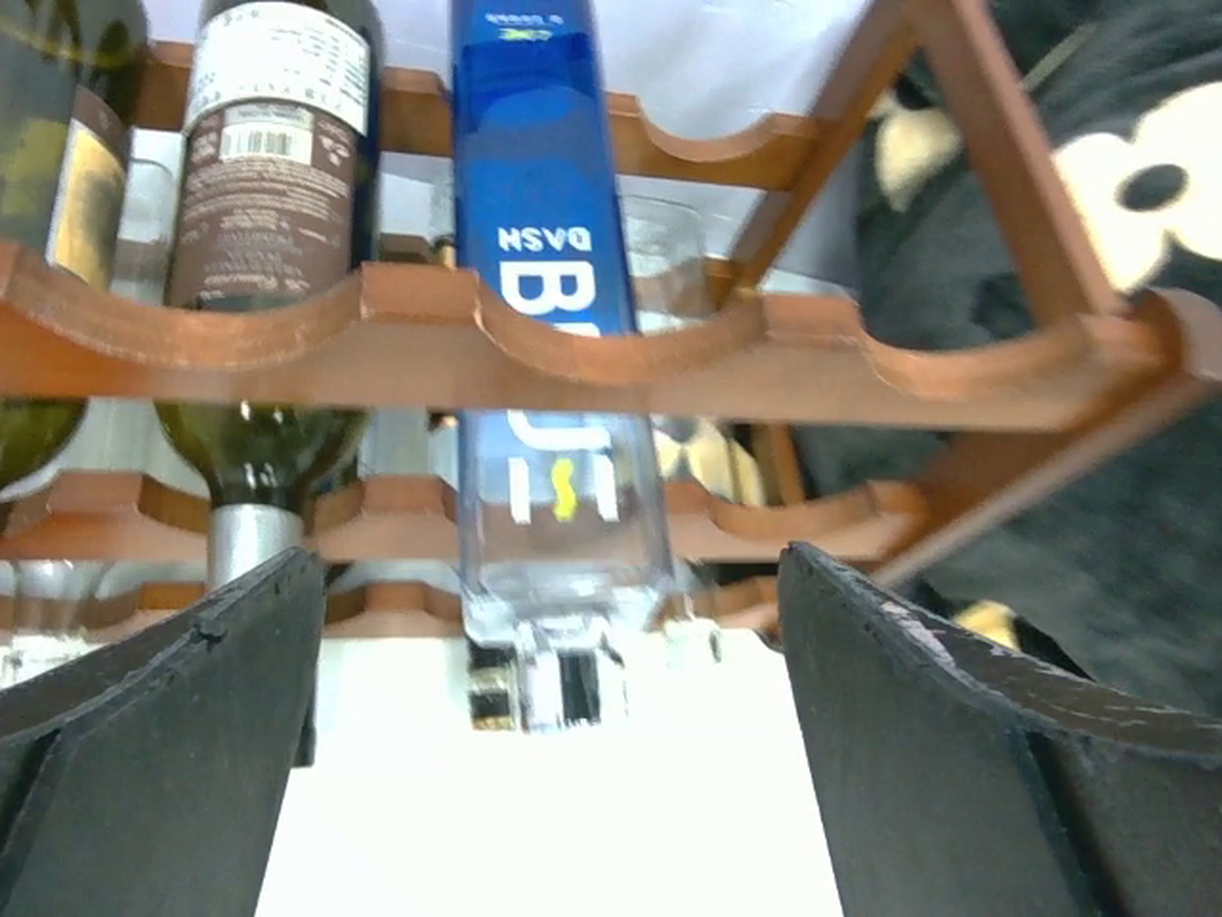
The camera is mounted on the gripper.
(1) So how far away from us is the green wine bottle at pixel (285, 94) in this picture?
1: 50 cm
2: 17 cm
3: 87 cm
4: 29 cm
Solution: 4
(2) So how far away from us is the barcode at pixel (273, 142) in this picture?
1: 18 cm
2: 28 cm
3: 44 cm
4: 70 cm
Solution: 2
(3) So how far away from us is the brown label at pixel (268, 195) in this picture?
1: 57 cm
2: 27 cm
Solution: 2
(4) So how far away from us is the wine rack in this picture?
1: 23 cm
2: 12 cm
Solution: 1
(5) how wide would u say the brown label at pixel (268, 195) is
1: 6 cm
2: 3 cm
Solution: 1
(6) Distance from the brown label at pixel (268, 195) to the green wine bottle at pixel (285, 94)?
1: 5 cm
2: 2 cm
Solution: 1
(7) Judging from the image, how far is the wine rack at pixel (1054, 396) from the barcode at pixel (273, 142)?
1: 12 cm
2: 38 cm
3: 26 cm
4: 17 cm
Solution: 3
